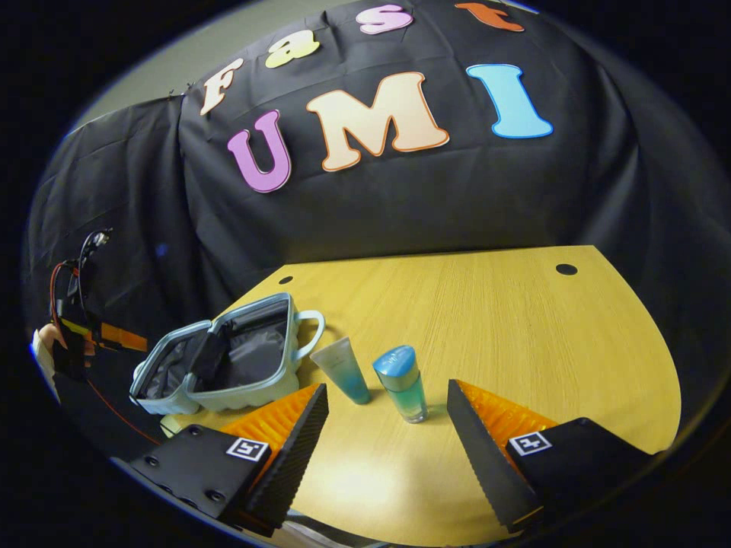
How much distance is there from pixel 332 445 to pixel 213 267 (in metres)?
1.206

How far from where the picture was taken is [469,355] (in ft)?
1.162

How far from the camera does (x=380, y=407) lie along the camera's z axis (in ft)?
1.008

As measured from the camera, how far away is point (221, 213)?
0.942 metres

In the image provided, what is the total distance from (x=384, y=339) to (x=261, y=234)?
728 millimetres

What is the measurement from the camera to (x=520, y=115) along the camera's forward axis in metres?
0.402

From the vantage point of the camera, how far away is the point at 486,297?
0.475 meters

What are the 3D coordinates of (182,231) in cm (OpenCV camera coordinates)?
(-95.7, -25.5, 99.1)

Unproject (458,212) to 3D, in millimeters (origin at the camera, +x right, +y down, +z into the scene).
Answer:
(255, -195, 625)

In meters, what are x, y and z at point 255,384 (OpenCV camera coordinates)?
(-0.171, 0.186, 0.309)

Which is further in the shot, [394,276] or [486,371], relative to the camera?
[394,276]

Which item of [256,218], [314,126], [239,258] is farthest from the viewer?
[239,258]

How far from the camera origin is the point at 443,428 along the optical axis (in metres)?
0.247

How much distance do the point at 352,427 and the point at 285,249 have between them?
0.780 metres

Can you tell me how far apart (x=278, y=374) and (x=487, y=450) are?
33.4cm

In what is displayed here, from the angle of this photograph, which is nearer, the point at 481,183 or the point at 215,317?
the point at 481,183

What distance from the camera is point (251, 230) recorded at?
0.925 metres

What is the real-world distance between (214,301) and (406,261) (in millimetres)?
1045

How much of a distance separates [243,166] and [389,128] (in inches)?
22.37

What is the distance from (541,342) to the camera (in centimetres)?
31.3

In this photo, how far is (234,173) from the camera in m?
0.801

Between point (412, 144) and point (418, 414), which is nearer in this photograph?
point (418, 414)

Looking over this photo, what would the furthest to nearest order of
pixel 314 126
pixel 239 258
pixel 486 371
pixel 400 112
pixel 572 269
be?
pixel 239 258, pixel 314 126, pixel 400 112, pixel 572 269, pixel 486 371
